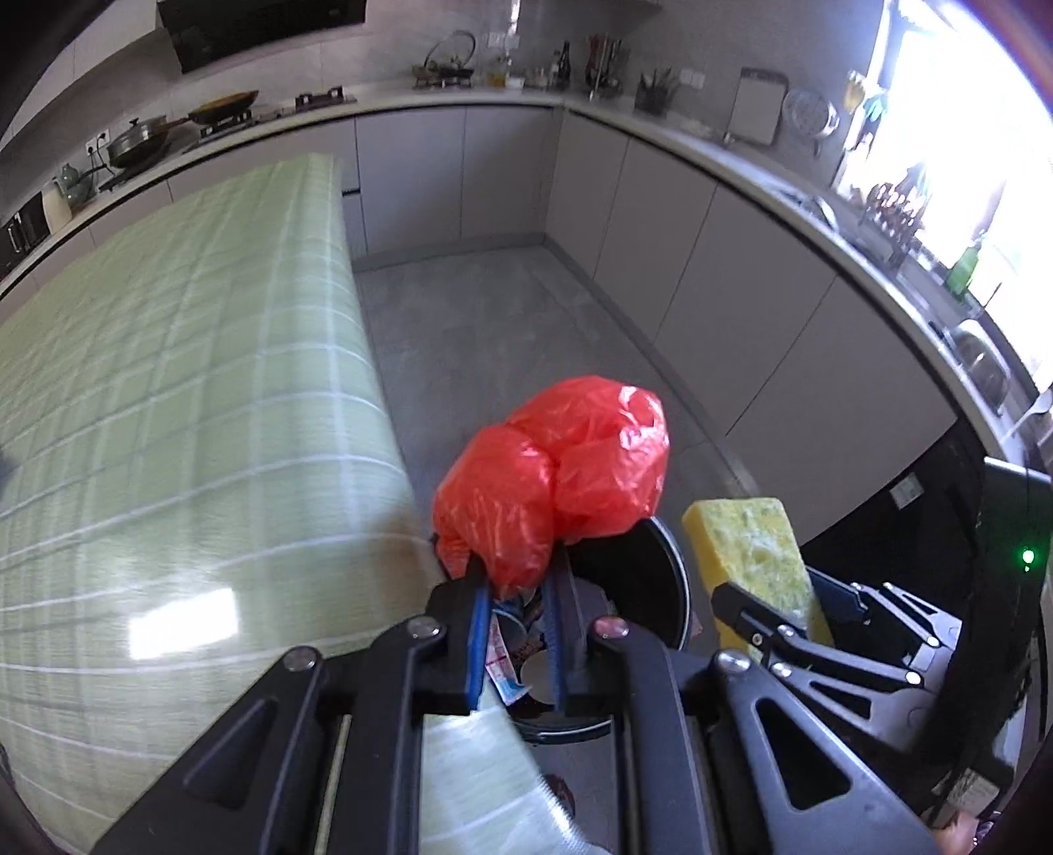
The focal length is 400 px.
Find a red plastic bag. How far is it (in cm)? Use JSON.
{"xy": [576, 464], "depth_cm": 10.8}
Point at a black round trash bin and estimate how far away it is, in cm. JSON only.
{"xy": [638, 568], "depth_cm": 38.6}
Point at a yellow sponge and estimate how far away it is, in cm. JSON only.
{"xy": [744, 541], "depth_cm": 17.0}
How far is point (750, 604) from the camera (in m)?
0.139
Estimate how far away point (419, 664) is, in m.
0.068
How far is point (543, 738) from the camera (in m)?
0.237
